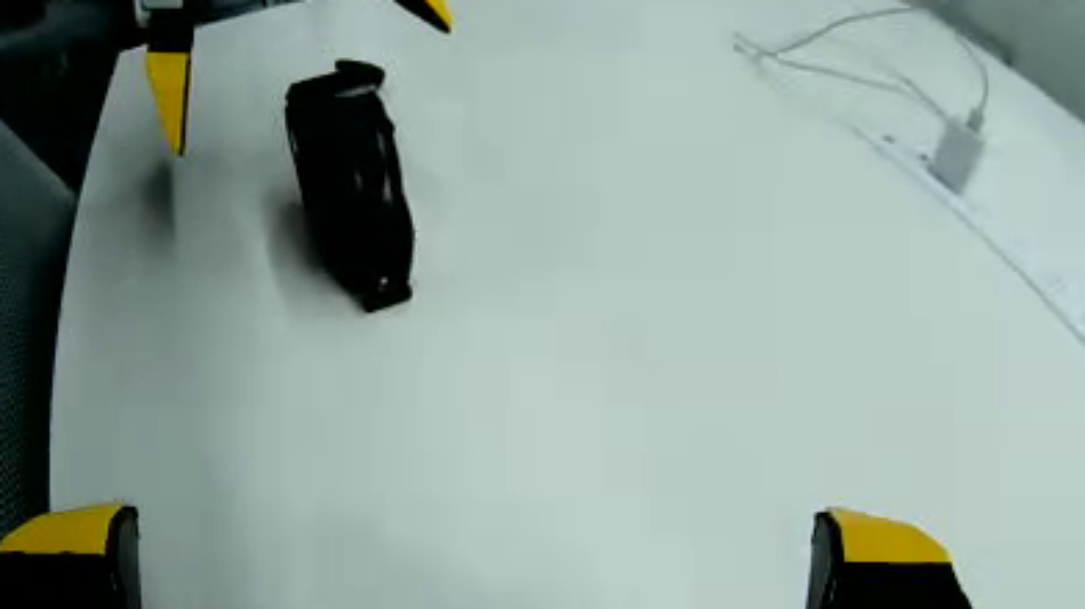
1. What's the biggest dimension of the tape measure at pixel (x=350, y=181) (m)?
0.117
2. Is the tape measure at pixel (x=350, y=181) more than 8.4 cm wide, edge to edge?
No.
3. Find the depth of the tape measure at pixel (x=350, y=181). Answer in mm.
254
